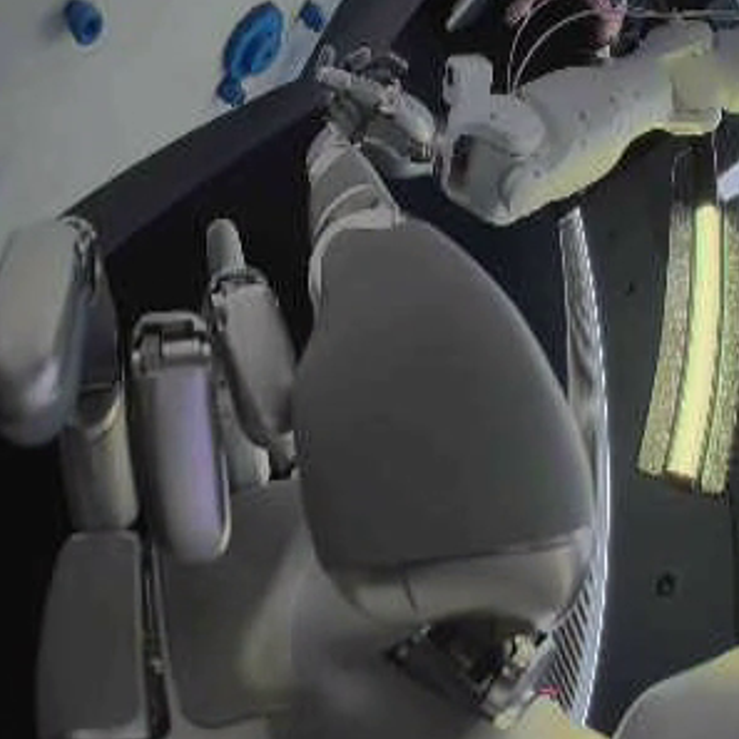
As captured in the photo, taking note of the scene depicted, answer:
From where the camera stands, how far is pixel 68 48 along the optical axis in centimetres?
7.3

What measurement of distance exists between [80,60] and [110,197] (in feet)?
0.460

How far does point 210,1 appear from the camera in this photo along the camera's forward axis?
0.131 meters

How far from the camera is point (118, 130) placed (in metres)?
0.148

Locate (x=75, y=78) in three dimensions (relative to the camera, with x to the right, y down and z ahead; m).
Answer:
(-0.135, -0.102, 0.089)

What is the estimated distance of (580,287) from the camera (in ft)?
6.499

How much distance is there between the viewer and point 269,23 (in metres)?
0.185

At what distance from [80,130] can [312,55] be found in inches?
12.44

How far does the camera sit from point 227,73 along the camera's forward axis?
20.6 cm

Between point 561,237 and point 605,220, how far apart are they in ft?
1.251

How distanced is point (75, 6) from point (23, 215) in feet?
0.386

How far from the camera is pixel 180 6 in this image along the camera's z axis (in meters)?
0.115

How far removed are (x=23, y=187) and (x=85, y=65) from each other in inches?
2.62

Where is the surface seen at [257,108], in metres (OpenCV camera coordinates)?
(-0.129, -0.244, 0.326)

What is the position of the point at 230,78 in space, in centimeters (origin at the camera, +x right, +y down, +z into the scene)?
(-11.0, -18.5, 20.8)

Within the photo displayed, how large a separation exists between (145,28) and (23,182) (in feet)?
0.311

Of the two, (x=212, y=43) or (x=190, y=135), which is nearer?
(x=212, y=43)

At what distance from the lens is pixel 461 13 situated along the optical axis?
3.944ft

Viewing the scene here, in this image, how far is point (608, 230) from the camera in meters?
1.968
